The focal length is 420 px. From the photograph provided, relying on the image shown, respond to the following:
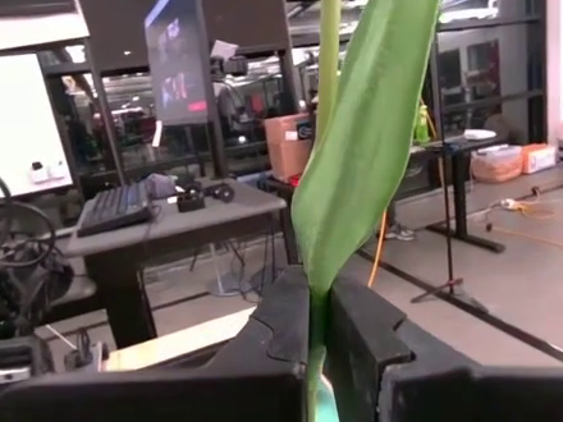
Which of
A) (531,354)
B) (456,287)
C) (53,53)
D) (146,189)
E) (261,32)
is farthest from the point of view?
(261,32)

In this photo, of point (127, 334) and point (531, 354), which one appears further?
point (531, 354)

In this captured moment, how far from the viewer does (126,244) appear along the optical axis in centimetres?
81.6

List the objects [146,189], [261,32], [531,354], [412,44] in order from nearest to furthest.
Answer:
[412,44], [146,189], [531,354], [261,32]

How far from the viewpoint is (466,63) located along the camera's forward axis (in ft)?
14.69

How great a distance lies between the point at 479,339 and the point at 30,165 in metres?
2.81

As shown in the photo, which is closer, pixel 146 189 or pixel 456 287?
pixel 146 189

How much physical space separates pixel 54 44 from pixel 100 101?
0.48 meters

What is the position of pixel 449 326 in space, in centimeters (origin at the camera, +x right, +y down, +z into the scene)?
(86.4, 59.4, 210.6)

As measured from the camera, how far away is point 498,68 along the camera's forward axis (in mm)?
4569

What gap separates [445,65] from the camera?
4.44 m

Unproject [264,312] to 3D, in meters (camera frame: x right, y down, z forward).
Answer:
(-0.003, 0.019, 0.077)

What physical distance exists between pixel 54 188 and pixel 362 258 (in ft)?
7.23

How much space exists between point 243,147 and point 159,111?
86.11 inches

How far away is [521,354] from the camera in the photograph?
5.949ft

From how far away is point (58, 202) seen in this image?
9.095ft

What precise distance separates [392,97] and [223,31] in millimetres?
3700

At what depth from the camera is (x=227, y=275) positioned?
308.4 cm

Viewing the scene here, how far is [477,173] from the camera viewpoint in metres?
4.46

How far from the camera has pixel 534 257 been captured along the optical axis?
271.6 cm

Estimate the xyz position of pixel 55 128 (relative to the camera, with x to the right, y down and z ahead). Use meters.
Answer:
(-1.449, -0.530, 2.661)

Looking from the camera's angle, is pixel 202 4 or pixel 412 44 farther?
pixel 202 4

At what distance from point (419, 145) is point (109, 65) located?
232.8 centimetres
